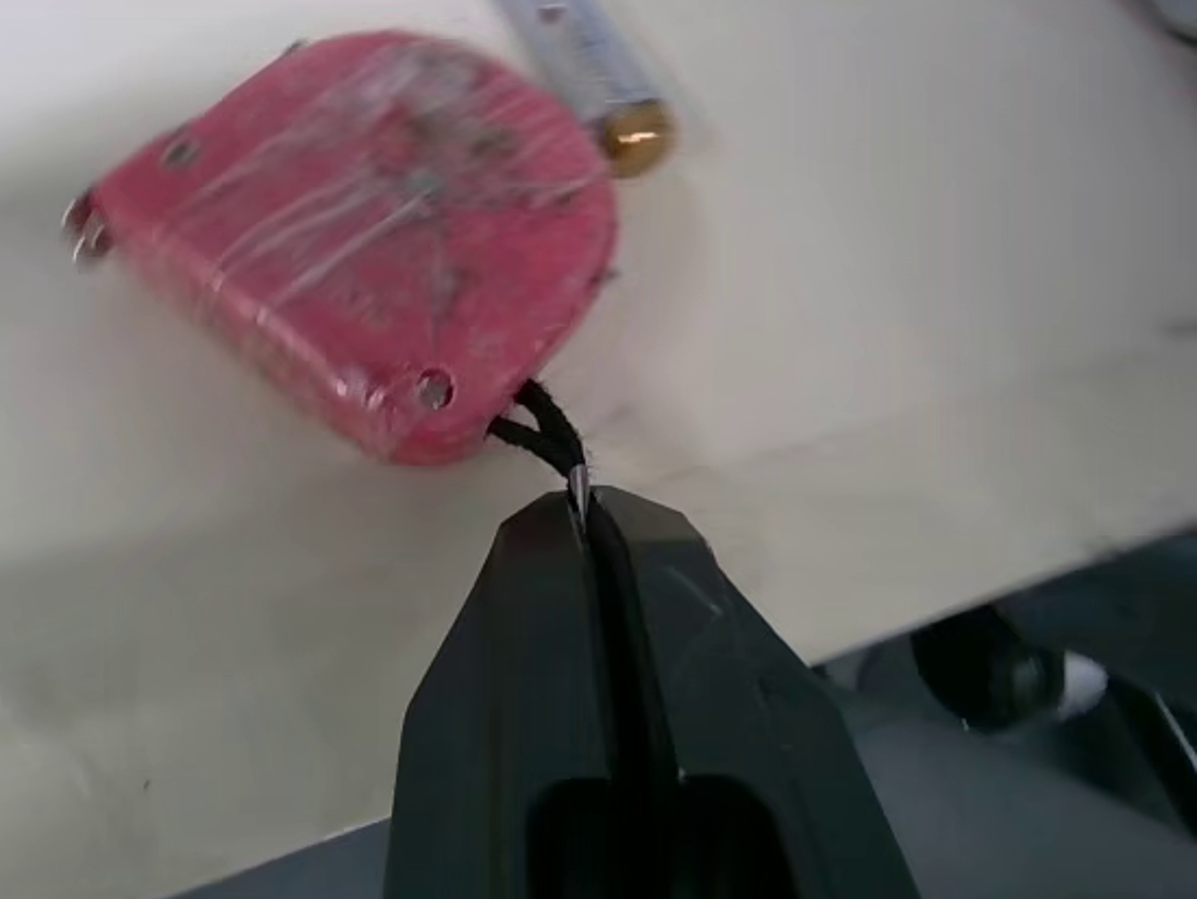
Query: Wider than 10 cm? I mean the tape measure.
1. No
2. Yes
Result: 1
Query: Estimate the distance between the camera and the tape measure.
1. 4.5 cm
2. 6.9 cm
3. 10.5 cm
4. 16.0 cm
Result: 3
